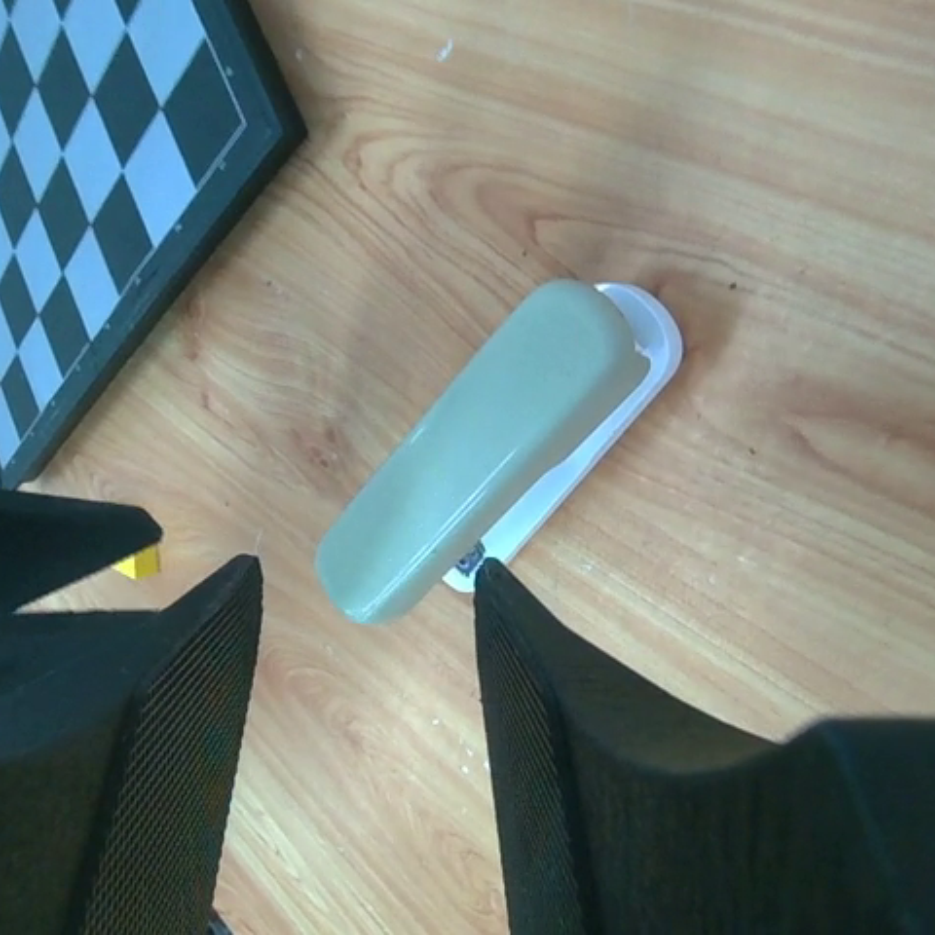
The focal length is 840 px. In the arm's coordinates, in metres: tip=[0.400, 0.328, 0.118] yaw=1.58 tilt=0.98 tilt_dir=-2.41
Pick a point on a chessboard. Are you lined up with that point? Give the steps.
Chessboard: at (88, 121)
Going straight down, the gripper lands at: (639, 486)
Offset right in the image ≈ -0.236 m
Offset up in the image ≈ 0.118 m
Image right, in the arm's axes = (cos(yaw), sin(yaw)) = (cos(1.58), sin(1.58)) = (-0.009, 1.000)
Image up, in the arm's axes = (-sin(yaw), cos(yaw)) = (-1.000, -0.009)
Move = offset right × image right + offset up × image up = -0.236 × (-0.009, 1.000) + 0.118 × (-1.000, -0.009) = (-0.116, -0.237) m
New position = tip + move = (0.400, 0.328) + (-0.116, -0.237) = (0.284, 0.091) m
Distance to move = √((-0.116)² + (-0.237)²) = 0.264 m
Lined up (within 0.02 m)? 0.264 ≥ 0.02, so no
